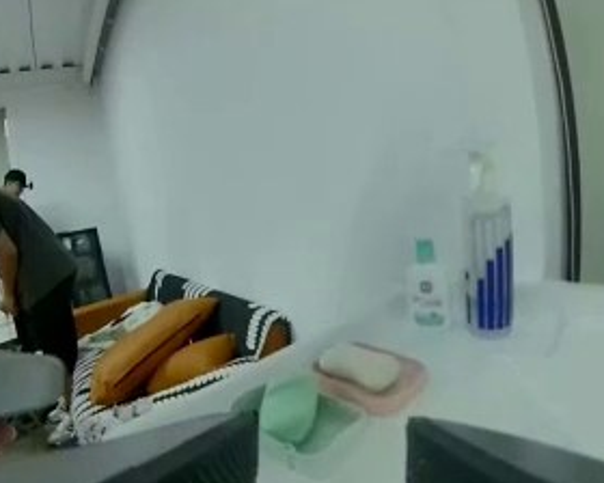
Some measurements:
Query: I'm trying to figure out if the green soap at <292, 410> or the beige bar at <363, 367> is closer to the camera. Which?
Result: green soap
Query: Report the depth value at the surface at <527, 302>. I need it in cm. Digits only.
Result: 37.0
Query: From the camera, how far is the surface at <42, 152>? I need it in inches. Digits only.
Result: 114.2
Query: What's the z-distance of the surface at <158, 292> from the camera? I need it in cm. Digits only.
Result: 183.2
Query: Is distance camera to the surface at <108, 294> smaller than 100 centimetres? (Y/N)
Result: N
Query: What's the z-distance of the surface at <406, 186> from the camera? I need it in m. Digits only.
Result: 0.530
